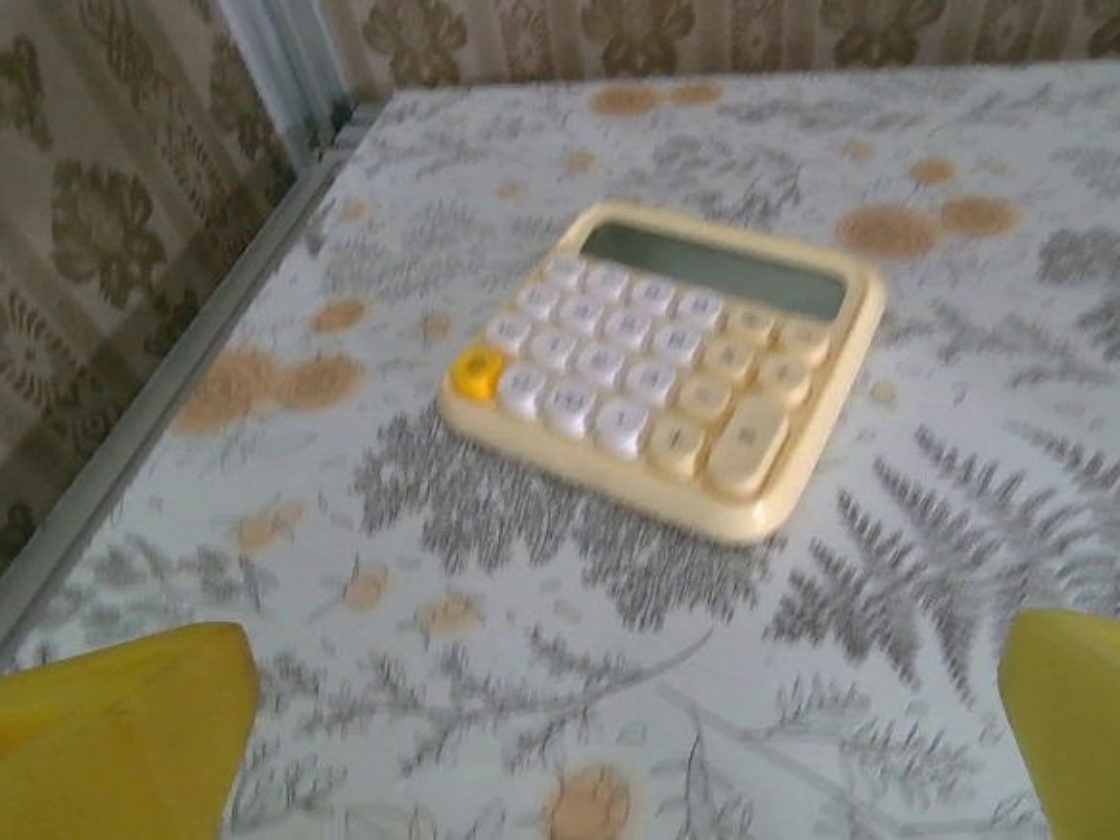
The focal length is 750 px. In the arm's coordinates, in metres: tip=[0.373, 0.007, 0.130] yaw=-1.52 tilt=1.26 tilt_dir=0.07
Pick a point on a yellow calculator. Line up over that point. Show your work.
Yellow calculator: at (664, 371)
Spot straight below the gripper: below the picture
Gap right in the picture: about 0.008 m
Gap up in the picture: about 0.133 m
Picture right, in the arm's axes = (cos(yaw), sin(yaw)) = (cos(-1.52), sin(-1.52)) = (0.051, -0.999)
Picture up, in the arm's axes = (-sin(yaw), cos(yaw)) = (0.999, 0.051)
Move = gap right * picture right + gap up * picture up = 0.008 * (0.051, -0.999) + 0.133 * (0.999, 0.051) = (0.133, -0.001) m
Target = tip + move = (0.373, 0.007) + (0.133, -0.001) = (0.506, 0.006) m
Distance to move = sqrt(0.133^2 + (-0.001)^2) = 0.133 m
Already lined up (within 0.02 m)? 0.133 >= 0.02, so no
